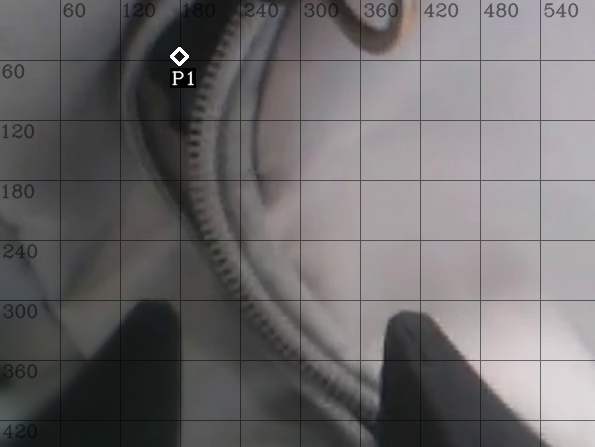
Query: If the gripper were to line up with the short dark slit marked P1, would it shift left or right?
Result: Left.
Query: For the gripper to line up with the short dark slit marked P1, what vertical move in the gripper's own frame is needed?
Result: Up 3.7 cm.
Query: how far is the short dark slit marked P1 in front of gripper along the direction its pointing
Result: ~2.8 cm.
